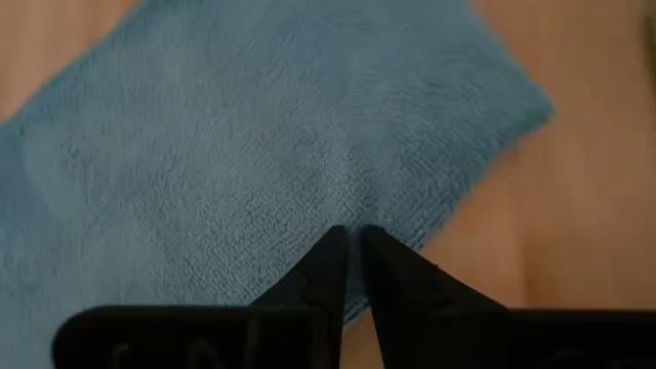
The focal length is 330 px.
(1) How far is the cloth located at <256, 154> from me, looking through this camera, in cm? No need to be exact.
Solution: 11 cm
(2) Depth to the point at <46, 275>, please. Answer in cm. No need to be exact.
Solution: 11 cm
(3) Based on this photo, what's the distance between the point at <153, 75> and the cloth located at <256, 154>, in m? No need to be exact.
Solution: 0.05 m
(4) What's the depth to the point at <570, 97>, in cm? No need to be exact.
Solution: 10 cm
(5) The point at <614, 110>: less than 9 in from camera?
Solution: yes
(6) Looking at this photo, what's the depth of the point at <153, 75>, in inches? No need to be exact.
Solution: 5 in
